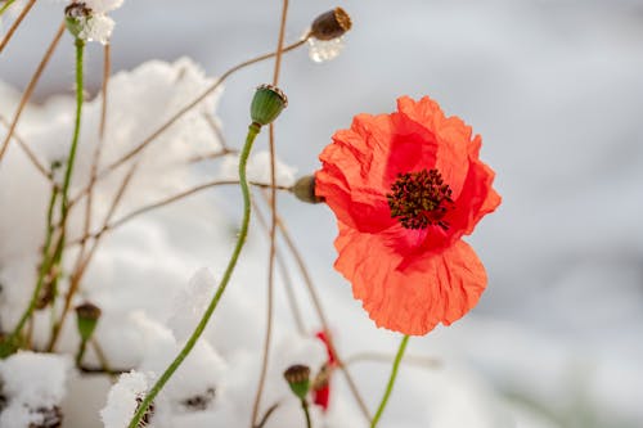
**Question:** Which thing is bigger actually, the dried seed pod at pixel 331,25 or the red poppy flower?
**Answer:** The red poppy flower

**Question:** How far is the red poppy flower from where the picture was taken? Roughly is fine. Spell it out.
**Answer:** Forty-one centimetres

